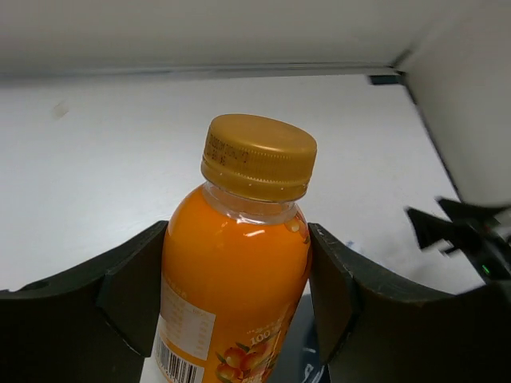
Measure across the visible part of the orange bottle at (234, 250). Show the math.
Physical span ≈ 5.6 cm
Opposite edges: (163, 245), (309, 256)
Apparent span = √((309 − 163)² + (256 − 245)²) = 146 px
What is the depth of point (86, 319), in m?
0.073
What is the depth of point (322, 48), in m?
0.729
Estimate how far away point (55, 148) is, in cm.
51.9
